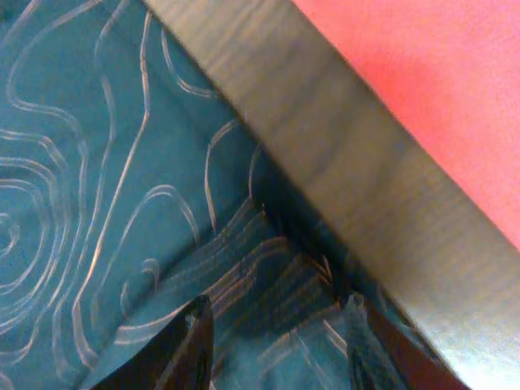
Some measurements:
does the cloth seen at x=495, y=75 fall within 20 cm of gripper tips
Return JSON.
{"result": true}

